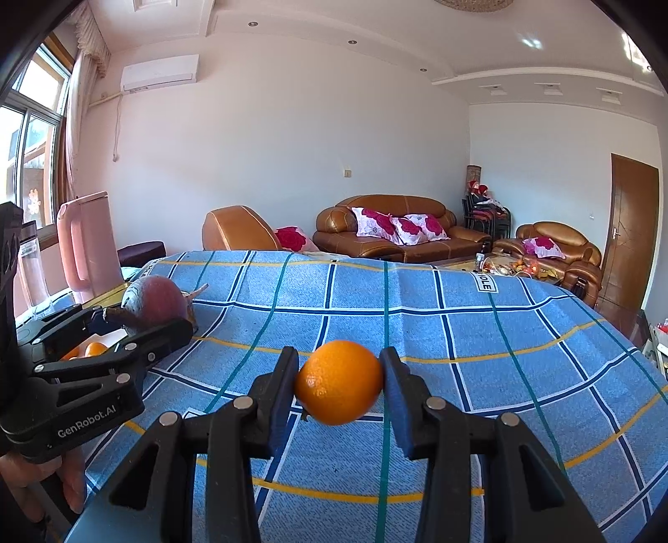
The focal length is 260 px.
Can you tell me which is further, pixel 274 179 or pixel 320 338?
pixel 274 179

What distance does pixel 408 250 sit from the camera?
2.245 metres

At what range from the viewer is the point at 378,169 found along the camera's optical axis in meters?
2.847

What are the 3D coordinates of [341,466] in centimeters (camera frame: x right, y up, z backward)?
(0.3, -12.6, -14.9)

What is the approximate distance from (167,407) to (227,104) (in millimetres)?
2639

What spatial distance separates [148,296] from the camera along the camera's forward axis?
12.3 centimetres

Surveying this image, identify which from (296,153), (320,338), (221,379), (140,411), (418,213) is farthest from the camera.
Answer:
(418,213)

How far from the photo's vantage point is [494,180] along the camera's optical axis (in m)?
3.289

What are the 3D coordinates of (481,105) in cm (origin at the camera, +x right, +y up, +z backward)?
(245.3, 308.9, -301.7)

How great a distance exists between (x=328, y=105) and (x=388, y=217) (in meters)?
1.440

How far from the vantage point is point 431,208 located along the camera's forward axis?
3060mm

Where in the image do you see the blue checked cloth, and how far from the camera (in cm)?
(459, 317), 29.7 cm

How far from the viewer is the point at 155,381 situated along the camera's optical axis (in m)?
0.210

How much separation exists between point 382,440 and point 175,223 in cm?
251.3

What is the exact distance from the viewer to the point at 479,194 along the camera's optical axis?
10.565 ft

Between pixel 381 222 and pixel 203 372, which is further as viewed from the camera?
pixel 381 222

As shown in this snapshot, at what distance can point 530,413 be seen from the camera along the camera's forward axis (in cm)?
16.5

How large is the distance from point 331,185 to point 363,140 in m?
0.707
